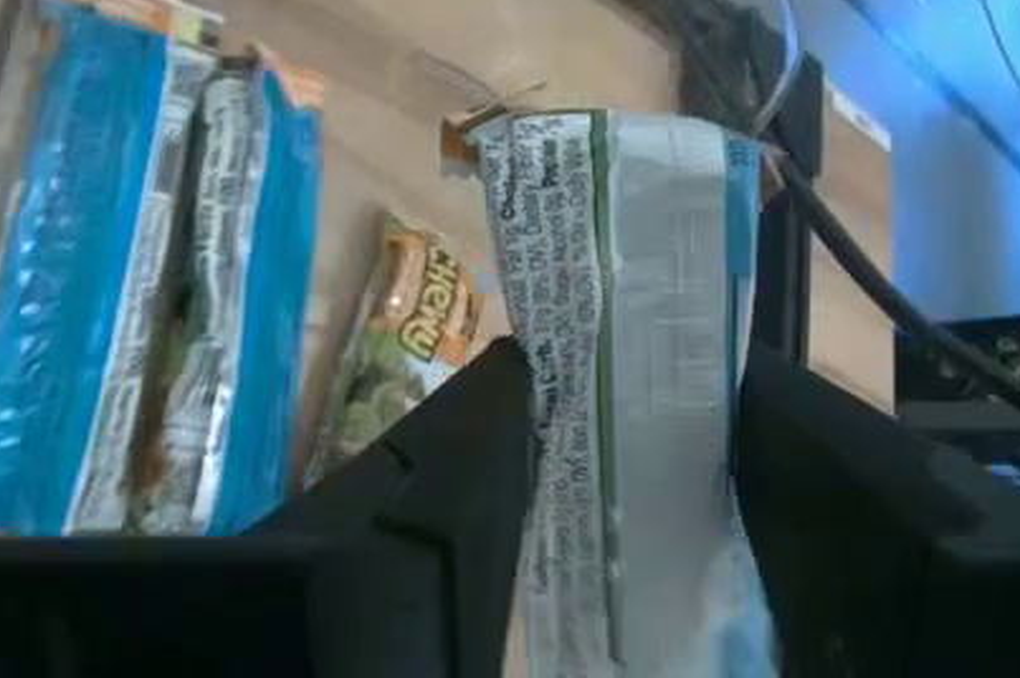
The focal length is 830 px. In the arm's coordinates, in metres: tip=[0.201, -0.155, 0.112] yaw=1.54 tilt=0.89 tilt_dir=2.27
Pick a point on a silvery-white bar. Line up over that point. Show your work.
Silvery-white bar: at (621, 314)
Going straight down, the gripper lands at: (263, 372)
Gap right in the image ≈ -0.013 m, after correcting for the viewing angle (in raw pixels, the point is right of the landing spot)
Gap up in the image ≈ 0.006 m
Image right, in the arm's axes = (cos(yaw), sin(yaw)) = (cos(1.54), sin(1.54)) = (0.031, 1.000)
Image up, in the arm's axes = (-sin(yaw), cos(yaw)) = (-1.000, 0.031)
Move = gap right * image right + gap up * image up = -0.013 * (0.031, 1.000) + 0.006 * (-1.000, 0.031) = (-0.006, -0.013) m
New position = tip + move = (0.201, -0.155) + (-0.006, -0.013) = (0.195, -0.168) m
Length of the move = sqrt((-0.006)^2 + (-0.013)^2) = 0.014 m
Lined up already (within 0.02 m)? 0.014 < 0.02, so yes
